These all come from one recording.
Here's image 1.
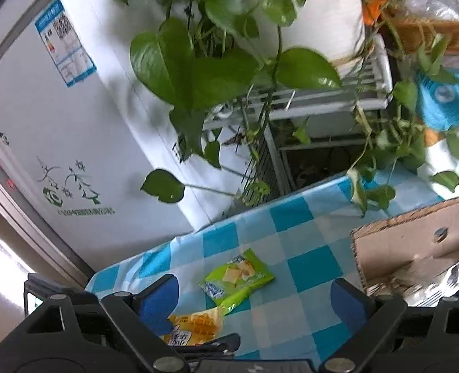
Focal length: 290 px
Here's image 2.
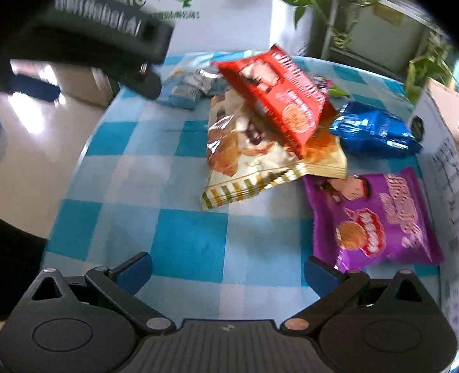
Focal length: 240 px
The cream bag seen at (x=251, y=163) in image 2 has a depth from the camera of 17 centimeters.
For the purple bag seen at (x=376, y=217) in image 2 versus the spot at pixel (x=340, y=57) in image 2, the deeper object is the spot at pixel (x=340, y=57) in image 2.
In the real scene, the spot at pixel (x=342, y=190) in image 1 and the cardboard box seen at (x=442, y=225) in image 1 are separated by 20 centimeters, point to point.
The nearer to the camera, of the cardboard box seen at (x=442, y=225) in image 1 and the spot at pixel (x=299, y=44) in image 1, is the cardboard box seen at (x=442, y=225) in image 1.
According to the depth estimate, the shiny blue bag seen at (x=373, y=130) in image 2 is 18 centimeters from the camera.
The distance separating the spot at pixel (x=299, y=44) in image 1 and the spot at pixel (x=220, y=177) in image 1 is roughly 30 centimeters.
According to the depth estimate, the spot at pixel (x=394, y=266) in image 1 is 25 centimeters from the camera.
